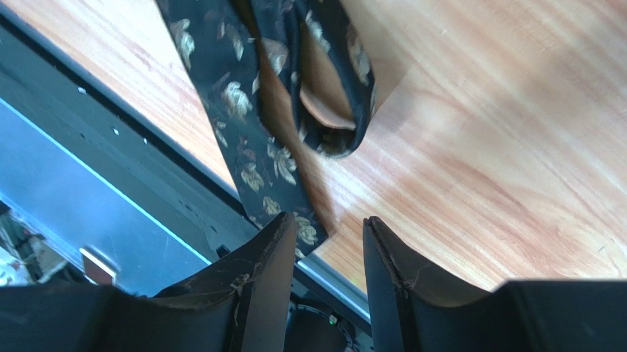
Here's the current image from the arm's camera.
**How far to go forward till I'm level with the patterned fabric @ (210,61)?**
The patterned fabric @ (210,61): 0.108m.

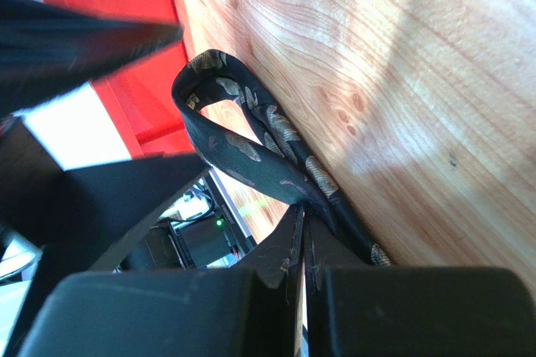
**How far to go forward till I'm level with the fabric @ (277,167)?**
The fabric @ (277,167): 0.006m.

